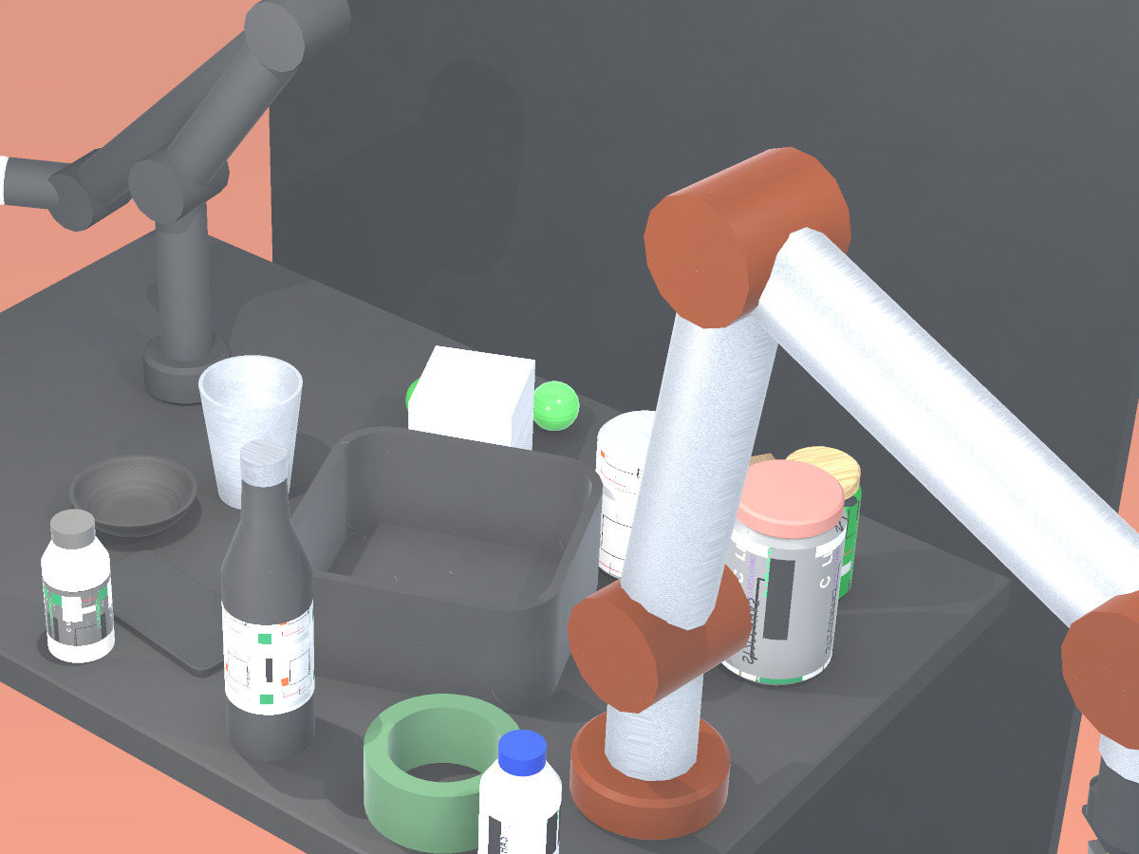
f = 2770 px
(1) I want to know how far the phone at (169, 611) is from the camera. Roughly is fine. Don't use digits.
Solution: One hundred ninety-eight centimetres
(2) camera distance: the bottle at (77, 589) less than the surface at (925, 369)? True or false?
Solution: False
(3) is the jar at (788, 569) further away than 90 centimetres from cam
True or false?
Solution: True
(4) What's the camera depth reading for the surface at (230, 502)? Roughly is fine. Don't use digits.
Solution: Two hundred eleven centimetres
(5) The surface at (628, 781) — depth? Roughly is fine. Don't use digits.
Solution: One hundred eighty-one centimetres
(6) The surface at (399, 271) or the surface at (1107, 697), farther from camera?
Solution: The surface at (399, 271)
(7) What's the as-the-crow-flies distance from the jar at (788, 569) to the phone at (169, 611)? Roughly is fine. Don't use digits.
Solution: Forty-five centimetres
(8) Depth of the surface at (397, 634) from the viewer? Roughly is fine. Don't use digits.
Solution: One hundred ninety centimetres
